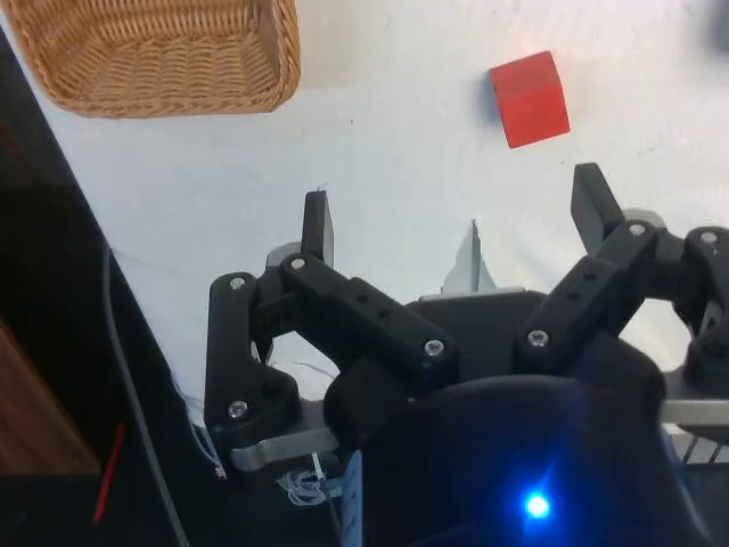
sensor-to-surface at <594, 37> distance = 554 millimetres
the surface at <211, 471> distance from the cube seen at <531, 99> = 840 millimetres
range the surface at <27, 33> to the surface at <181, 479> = 817 millimetres
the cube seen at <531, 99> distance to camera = 536 millimetres
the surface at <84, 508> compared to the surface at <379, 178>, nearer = The surface at <379, 178>
